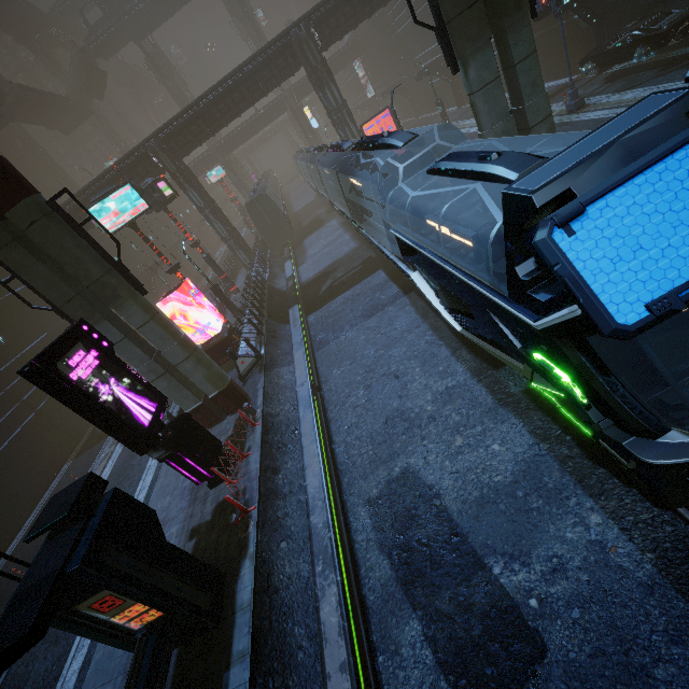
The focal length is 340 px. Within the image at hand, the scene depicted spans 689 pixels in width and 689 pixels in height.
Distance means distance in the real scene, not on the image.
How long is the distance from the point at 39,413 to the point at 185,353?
15.9 meters

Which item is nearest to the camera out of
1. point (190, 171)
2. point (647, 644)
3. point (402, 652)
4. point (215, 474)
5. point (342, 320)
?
point (647, 644)

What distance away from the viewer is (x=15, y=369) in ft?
68.4

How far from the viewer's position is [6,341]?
70.7 feet

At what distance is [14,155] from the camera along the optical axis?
4709 cm

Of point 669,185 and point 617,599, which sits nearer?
point 669,185

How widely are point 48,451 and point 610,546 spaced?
26221mm

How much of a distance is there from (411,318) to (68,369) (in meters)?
11.2

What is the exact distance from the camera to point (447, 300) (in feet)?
28.8

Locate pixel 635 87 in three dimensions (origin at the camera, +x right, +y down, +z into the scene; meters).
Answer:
(13.62, -12.01, 16.11)

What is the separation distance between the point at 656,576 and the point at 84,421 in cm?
2867

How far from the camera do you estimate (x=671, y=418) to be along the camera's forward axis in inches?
161

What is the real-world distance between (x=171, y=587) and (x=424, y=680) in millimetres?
5044

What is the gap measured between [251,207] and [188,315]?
11506 millimetres

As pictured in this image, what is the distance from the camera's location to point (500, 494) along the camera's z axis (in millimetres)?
7383

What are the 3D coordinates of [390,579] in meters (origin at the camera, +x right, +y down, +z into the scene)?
(0.97, 5.00, 7.32)

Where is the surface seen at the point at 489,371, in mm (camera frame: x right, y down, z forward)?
(4180, 793, 9945)

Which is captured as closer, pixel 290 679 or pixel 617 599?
pixel 617 599

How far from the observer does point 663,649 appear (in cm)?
479

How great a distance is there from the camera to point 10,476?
58.4 ft

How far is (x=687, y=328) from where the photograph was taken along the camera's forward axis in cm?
523

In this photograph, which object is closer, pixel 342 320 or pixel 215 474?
pixel 215 474

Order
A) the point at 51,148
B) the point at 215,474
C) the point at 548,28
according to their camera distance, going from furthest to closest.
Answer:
the point at 51,148, the point at 548,28, the point at 215,474
